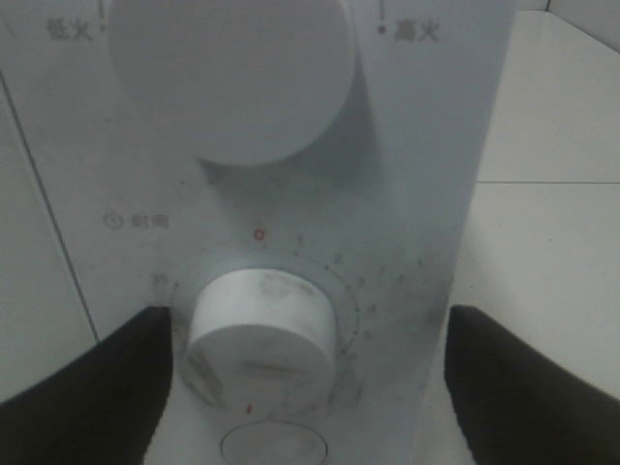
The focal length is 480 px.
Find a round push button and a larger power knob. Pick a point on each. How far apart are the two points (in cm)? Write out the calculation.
Round push button: at (276, 449), depth ≈ 16.4 cm
Larger power knob: at (233, 78), depth ≈ 7.7 cm
Gap in the image plane ≈ 10.1 cm
Depth gap = 16.4 - 7.7 = 8.7 cm
Distance = √(gap in the image plane² + depth gap²) = √(10.1² + 8.7²) = 13.3 cm
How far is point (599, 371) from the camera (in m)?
0.25
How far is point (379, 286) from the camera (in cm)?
12.2
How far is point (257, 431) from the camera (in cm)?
15.8
